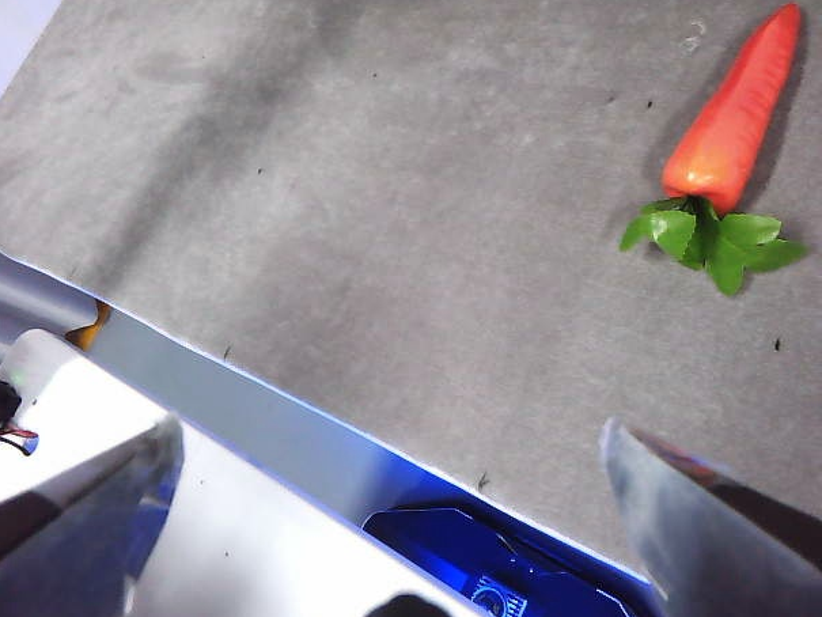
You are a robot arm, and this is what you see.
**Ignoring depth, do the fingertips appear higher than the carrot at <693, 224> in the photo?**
no

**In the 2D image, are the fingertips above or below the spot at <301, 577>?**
above

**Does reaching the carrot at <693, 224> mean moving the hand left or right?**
right

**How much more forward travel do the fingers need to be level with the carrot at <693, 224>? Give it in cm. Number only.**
17.1

